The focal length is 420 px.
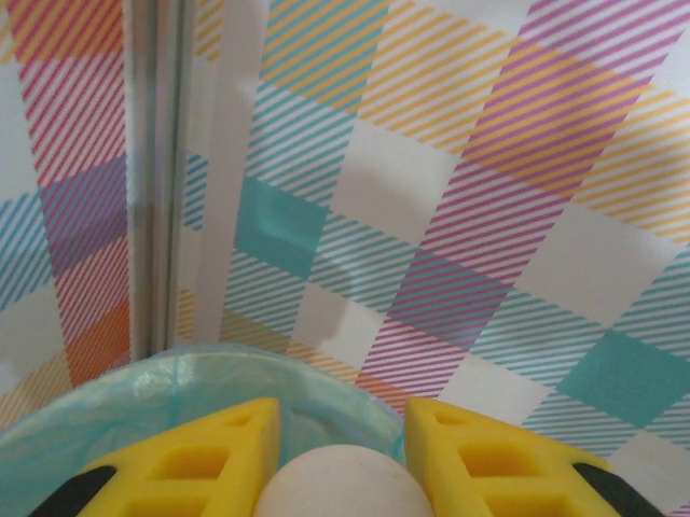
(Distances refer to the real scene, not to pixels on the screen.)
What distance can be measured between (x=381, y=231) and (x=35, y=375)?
13.44 inches

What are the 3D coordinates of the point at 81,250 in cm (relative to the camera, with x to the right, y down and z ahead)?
(-22.8, -0.8, 37.2)

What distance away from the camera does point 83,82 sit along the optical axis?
0.986 feet

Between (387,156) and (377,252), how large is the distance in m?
0.091

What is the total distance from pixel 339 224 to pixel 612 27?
242mm

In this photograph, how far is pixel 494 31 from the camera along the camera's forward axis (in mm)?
279

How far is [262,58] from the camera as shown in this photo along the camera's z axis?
1.106ft

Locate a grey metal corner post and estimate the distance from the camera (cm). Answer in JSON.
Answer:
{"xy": [162, 183], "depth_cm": 40.0}

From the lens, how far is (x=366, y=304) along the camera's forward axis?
42.7cm

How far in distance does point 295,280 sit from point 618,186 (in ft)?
0.959

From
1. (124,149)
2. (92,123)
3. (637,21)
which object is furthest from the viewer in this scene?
(124,149)

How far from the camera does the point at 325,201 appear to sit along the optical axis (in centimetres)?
38.5

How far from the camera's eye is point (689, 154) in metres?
0.279

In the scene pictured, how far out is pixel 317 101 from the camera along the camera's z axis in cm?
34.0

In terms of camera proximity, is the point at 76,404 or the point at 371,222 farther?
the point at 371,222

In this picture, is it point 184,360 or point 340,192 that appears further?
point 340,192

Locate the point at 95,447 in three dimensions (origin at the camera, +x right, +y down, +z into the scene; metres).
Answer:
(-0.149, 0.115, 0.256)

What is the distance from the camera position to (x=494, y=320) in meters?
0.389
